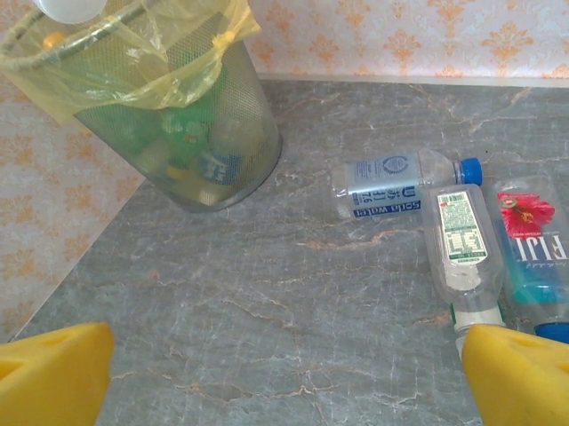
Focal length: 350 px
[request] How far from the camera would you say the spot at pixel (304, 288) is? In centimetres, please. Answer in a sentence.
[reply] Looking through the camera, the spot at pixel (304, 288) is about 40.1 centimetres away.
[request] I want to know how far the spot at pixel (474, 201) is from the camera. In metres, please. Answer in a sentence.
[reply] Seen from the camera, the spot at pixel (474, 201) lies at a depth of 0.330 metres.
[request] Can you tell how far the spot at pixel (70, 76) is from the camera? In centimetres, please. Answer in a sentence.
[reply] Along the camera's viewing axis, the spot at pixel (70, 76) is 31.9 centimetres out.
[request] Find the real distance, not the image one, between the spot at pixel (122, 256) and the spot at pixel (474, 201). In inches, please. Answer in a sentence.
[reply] The vector from the spot at pixel (122, 256) to the spot at pixel (474, 201) has a length of 19.4 inches.
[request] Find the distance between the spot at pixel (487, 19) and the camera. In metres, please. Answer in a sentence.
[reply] Along the camera's viewing axis, the spot at pixel (487, 19) is 0.457 metres out.
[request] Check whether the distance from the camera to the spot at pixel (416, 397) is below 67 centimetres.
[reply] yes
